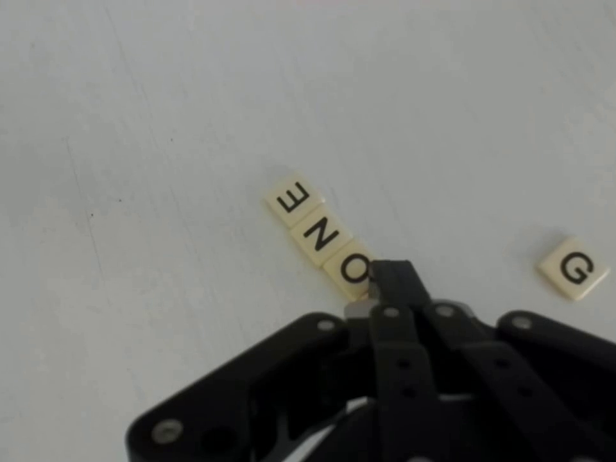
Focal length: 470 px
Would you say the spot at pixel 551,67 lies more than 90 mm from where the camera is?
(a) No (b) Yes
b
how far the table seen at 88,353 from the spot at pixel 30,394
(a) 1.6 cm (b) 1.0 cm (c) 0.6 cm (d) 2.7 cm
d
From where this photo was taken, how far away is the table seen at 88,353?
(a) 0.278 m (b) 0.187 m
b
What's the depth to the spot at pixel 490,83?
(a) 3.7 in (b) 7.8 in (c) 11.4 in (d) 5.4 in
b
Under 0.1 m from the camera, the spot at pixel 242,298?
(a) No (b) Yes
a
